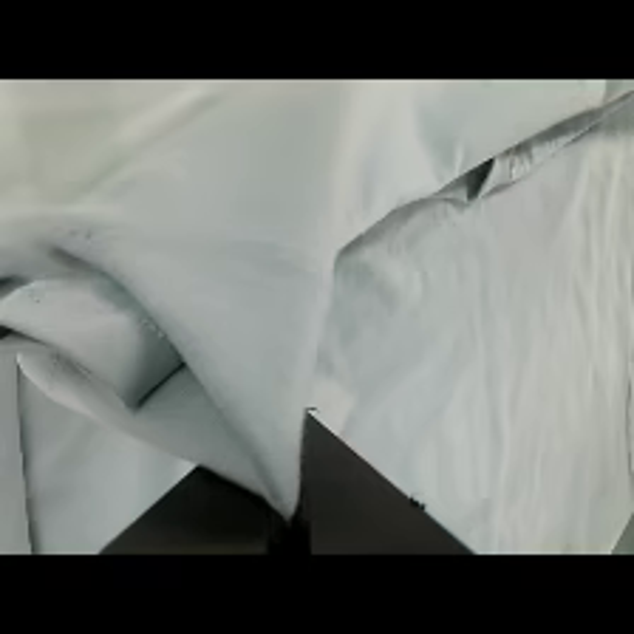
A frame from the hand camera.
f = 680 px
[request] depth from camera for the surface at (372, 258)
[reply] Estimated at 0.36 m.
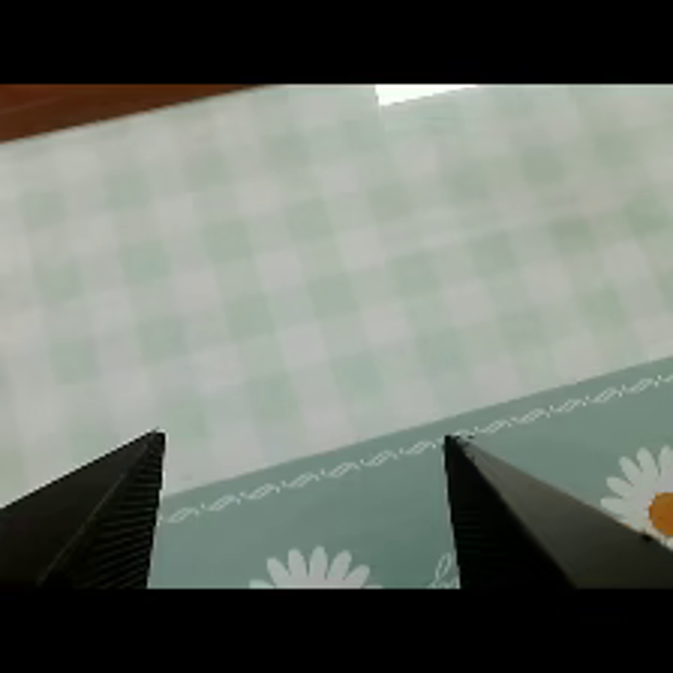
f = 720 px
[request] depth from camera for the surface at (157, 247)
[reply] Estimated at 0.65 m.
